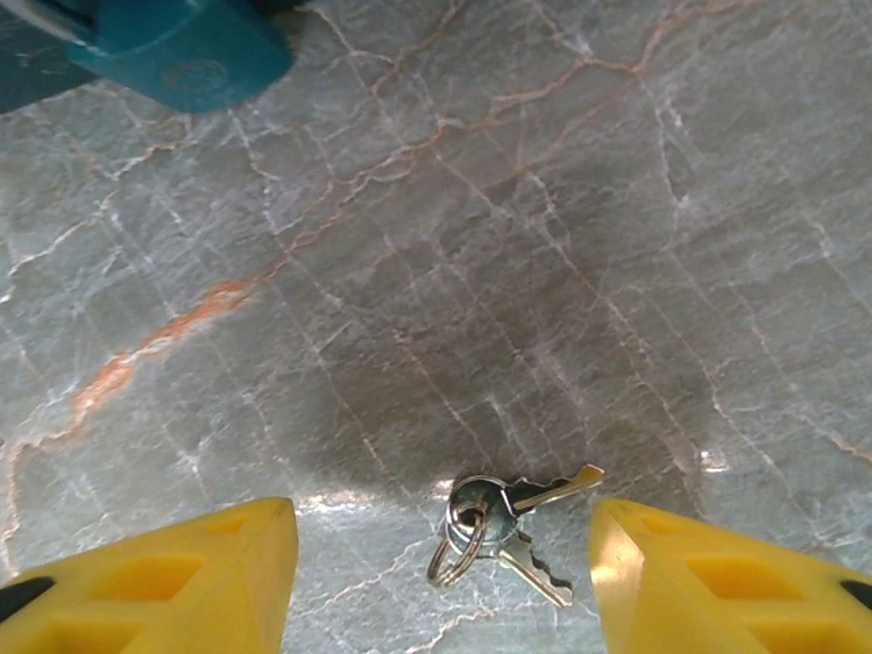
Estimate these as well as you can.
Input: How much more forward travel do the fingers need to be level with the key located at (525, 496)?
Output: 0.009 meters.
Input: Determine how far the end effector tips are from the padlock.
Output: 0.086 meters.
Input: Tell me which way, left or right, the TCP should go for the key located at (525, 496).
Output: Right.
